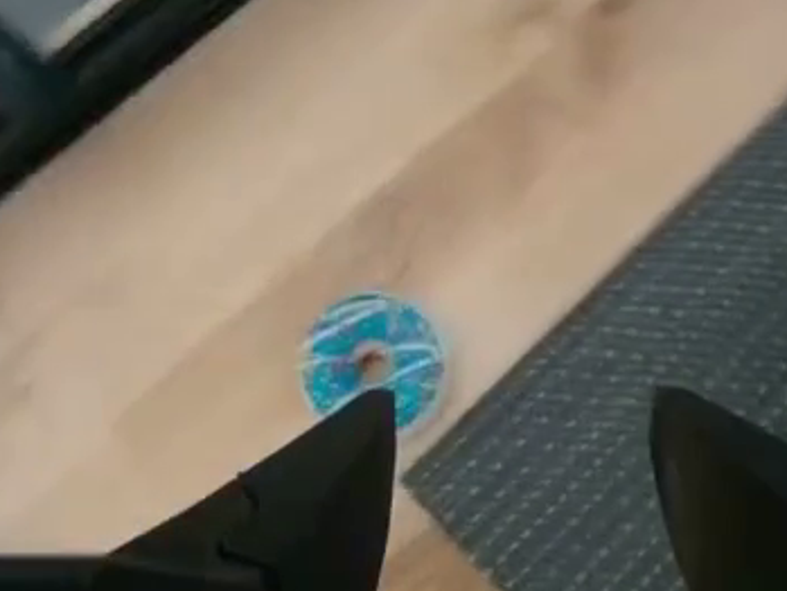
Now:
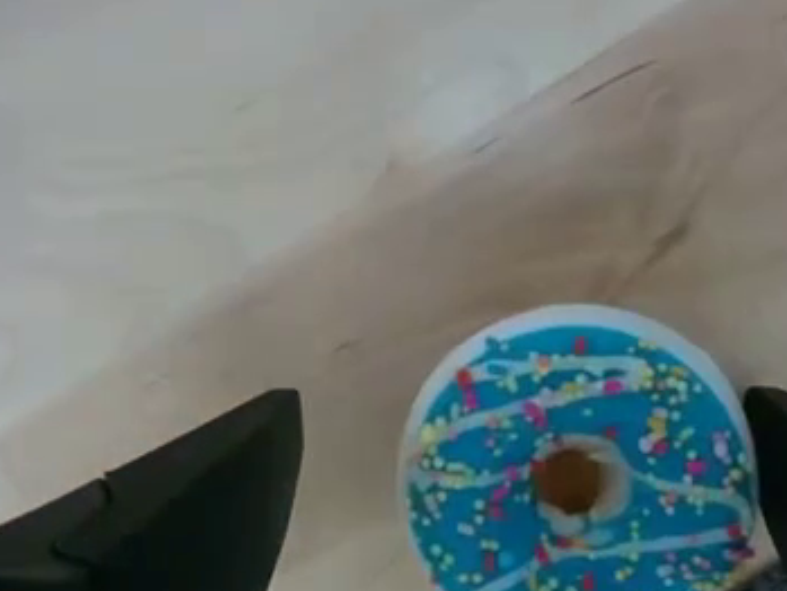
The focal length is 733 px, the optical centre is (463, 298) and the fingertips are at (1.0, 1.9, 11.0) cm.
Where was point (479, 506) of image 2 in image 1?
[328, 370]
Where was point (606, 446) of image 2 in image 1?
[378, 338]
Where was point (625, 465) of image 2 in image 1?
[389, 348]
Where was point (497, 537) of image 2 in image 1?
[338, 383]
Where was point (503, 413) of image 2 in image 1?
[335, 330]
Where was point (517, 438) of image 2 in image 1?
[343, 340]
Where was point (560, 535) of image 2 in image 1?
[367, 381]
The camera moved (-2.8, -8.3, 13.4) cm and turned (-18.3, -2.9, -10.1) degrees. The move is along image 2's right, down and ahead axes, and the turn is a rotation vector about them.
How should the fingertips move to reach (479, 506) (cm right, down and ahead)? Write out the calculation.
Same point in image 1: (328, 370)
Lens distortion: small
With the camera's turn undone = (328, 370) rotated by (18.3, 2.9, 10.1) degrees = (374, 112)
Shift in y = 112 − 506 = -394 px
Pixels from centre = 112 − 298 = -186 px
Depth = (focal length × move down − pixels from centre × move ahead) / shift = (733 × (-8.3) − (-186) × 13.4) / (-394) = (-6083.9 − (-2492.4)) / (-394) = -3591.5 / (-394) = 9.1 cm
Right of the camera = (x − centre x) × depth / focal length = (479 − 463) × 9.1 / 733 = 0.2 cm
Down from the camera = (y − centre y) × depth / focal length = (506 − 298) × 9.1 / 733 = 2.6 cm
From the fingertips = (right, down, depth) − fingertips = (0.2, 2.6, 9.1) − (1.0, 1.9, 11.0) = (-0.8, 0.7, -1.9) cm
Would the fingertips close on that exact spot? yes
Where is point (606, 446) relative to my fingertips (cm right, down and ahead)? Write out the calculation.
Same point in image 1: (378, 338)
Lens distortion: small
With the camera's turn undone = (378, 338) rotated by (18.3, 2.9, 10.1) degrees = (428, 88)
Shift in y = 88 − 446 = -358 px
Pixels from centre = 88 − 298 = -210 px
Depth = (focal length × move down − pixels from centre × move ahead) / shift = (733 × (-8.3) − (-210) × 13.4) / (-358) = (-6083.9 − (-2814)) / (-358) = -3269.9 / (-358) = 9.1 cm
Right of the camera = (x − centre x) × depth / focal length = (606 − 463) × 9.1 / 733 = 1.8 cm
Down from the camera = (y − centre y) × depth / focal length = (446 − 298) × 9.1 / 733 = 1.8 cm
From the fingertips = (right, down, depth) − fingertips = (1.8, 1.8, 9.1) − (1.0, 1.9, 11.0) = (0.8, -0.1, -1.9) cm
Would the fingertips close on that exact spot? yes
